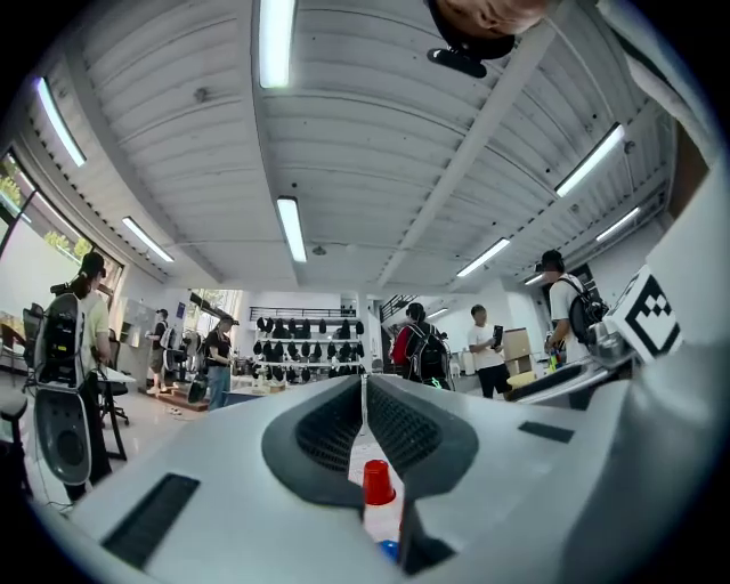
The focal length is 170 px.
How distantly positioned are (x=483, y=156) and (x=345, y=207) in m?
1.747

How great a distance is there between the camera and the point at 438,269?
12.369ft

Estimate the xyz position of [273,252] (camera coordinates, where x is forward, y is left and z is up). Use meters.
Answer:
(2.849, 1.604, 0.709)

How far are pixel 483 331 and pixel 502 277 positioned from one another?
10.116 feet

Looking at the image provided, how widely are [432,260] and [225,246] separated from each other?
3.968m

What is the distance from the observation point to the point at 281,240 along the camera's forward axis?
8.128ft

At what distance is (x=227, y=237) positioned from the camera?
233.3cm

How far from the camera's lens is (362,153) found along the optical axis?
1441mm

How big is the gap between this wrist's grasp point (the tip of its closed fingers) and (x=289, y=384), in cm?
309.5

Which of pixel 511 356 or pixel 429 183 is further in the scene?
pixel 511 356

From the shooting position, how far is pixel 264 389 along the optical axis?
1827mm

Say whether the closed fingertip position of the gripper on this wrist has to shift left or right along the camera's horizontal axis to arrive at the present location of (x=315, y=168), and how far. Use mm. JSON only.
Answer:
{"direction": "left", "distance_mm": 506}

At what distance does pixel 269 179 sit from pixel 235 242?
1604 mm

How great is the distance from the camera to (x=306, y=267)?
11.278 feet

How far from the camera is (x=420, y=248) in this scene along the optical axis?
2.998 metres

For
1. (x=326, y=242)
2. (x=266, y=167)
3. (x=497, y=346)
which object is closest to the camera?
(x=266, y=167)

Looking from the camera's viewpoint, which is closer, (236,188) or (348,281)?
(236,188)

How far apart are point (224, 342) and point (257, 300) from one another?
5.230 metres

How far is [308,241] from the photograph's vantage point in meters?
2.663

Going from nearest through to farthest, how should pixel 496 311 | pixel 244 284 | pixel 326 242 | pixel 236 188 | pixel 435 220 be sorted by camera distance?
pixel 236 188
pixel 435 220
pixel 326 242
pixel 244 284
pixel 496 311

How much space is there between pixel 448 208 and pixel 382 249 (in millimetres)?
1293

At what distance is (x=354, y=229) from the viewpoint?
2.496 m

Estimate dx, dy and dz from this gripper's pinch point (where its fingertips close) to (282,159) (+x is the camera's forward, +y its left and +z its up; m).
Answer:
(1.288, 0.822, 1.403)

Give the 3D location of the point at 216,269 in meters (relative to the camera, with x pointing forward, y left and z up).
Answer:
(3.137, 3.248, 0.498)

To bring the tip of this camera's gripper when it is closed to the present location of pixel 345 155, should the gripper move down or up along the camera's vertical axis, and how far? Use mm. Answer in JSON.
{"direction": "up", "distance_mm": 1415}

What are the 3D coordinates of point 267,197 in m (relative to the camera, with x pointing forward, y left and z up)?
(1.571, 1.016, 1.008)

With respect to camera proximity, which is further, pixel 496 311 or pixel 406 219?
pixel 496 311
